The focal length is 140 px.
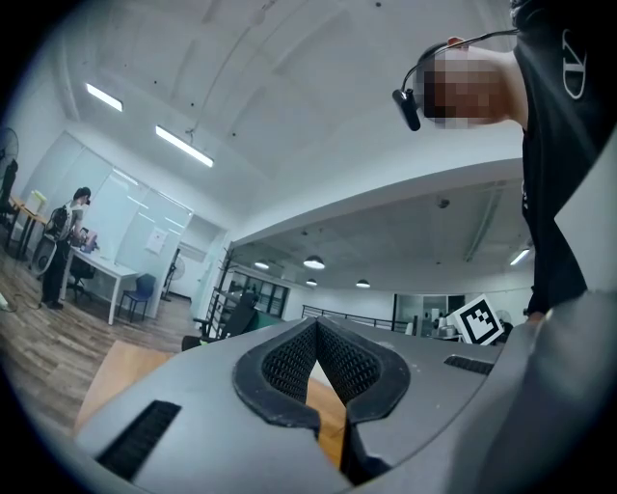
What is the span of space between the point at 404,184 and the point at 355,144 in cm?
110.0

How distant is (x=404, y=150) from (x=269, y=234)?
2.290m

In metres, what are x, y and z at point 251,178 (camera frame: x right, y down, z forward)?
(-1.668, -1.809, 3.437)

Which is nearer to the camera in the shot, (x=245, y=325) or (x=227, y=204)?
(x=245, y=325)

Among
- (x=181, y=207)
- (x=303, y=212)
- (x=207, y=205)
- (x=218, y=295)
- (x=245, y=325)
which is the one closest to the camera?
(x=245, y=325)

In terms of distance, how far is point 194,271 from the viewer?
16.046 feet

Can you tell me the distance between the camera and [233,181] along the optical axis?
11.416 ft

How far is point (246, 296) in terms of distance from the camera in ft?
5.489

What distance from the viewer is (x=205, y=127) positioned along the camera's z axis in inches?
84.10

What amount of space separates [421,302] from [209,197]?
31.690ft

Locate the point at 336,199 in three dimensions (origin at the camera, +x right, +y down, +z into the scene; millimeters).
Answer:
(222, -479, 1414)

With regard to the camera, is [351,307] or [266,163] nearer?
[266,163]

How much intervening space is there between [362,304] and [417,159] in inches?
282.60

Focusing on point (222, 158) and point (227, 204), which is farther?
point (227, 204)

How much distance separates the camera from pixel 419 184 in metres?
0.969

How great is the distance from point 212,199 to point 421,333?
399.25 inches

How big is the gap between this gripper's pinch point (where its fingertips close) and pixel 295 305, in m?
9.064

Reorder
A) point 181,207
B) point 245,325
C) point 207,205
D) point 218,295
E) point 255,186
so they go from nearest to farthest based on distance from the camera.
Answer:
point 245,325
point 218,295
point 181,207
point 207,205
point 255,186

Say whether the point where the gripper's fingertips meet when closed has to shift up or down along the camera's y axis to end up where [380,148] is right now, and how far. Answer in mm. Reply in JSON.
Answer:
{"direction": "up", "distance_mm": 1132}

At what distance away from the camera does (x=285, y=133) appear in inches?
92.19

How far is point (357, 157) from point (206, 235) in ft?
18.177

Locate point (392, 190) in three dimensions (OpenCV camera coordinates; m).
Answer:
(0.658, -0.477, 1.103)

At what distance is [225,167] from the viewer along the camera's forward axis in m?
3.117

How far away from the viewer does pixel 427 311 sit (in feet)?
19.973

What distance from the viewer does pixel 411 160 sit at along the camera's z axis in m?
1.012

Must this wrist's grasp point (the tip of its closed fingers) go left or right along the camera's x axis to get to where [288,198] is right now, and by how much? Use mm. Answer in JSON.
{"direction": "left", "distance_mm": 419}

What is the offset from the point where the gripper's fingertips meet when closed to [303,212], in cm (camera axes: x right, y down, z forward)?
(-14.8, -46.6, 161.3)
